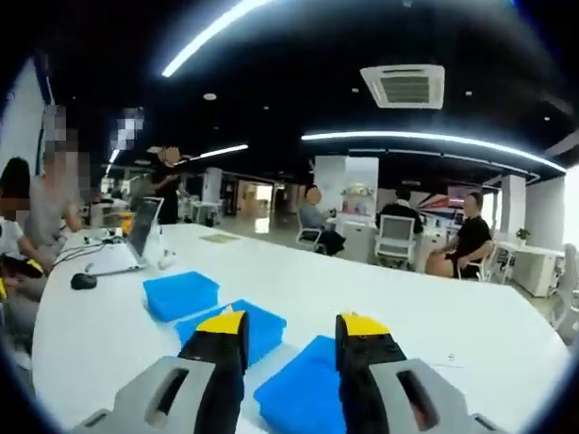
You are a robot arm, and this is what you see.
[INFO] pixel (445,123) range from camera: 7.1 feet
[INFO] pixel (300,253) range from camera: 3.3 feet
[INFO] pixel (200,216) range from camera: 15.1 feet
[INFO] pixel (377,102) range from camera: 6.9 feet
